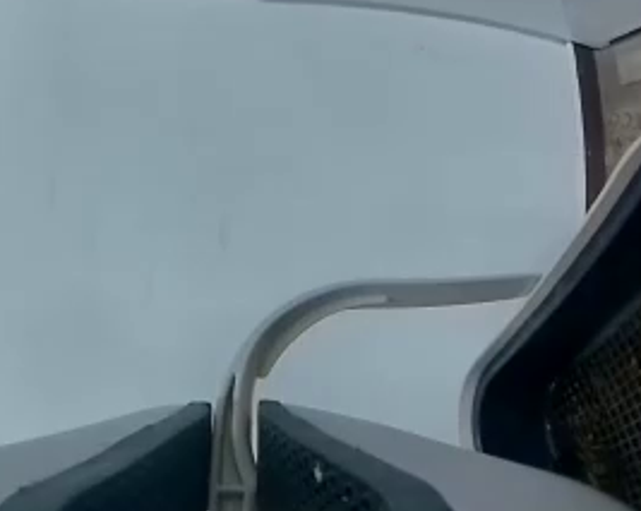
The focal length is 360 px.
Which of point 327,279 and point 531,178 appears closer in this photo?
point 327,279

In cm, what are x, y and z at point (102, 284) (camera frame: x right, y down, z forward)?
(-32.0, 4.8, 47.4)

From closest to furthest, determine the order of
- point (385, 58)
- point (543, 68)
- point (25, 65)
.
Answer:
point (25, 65), point (385, 58), point (543, 68)

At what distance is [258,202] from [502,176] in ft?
1.529

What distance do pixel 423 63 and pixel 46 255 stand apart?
702 millimetres

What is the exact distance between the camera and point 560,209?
73.2 centimetres

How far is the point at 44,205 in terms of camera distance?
433 millimetres

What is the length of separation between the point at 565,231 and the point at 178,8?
2.807ft

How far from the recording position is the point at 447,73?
61.7 cm

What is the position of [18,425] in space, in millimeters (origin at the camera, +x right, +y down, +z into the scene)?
(-486, 303, 446)

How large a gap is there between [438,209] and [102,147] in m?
0.557

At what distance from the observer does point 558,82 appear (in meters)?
0.704

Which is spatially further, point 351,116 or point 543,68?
point 543,68

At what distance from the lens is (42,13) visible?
39.1 centimetres

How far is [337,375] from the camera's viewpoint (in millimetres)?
586

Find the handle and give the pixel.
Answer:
[349, 298]

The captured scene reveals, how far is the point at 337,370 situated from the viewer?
0.585 m

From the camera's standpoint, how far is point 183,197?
0.501 meters
